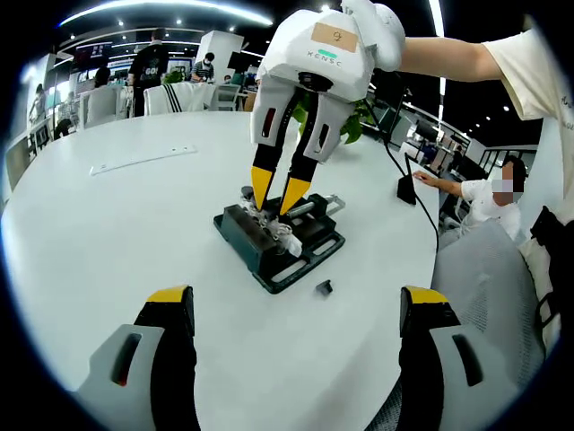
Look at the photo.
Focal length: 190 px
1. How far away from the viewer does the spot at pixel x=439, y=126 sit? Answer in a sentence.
Looking through the camera, the spot at pixel x=439, y=126 is about 140in away.
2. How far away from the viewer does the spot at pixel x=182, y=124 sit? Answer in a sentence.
Looking through the camera, the spot at pixel x=182, y=124 is about 23in away.
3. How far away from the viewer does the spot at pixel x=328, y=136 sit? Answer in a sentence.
Looking through the camera, the spot at pixel x=328, y=136 is about 6in away.
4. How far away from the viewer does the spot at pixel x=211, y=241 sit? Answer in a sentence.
Looking through the camera, the spot at pixel x=211, y=241 is about 8in away.
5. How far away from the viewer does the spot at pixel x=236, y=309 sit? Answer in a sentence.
Looking through the camera, the spot at pixel x=236, y=309 is about 6in away.
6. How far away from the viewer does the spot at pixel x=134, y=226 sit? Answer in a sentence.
Looking through the camera, the spot at pixel x=134, y=226 is about 7in away.
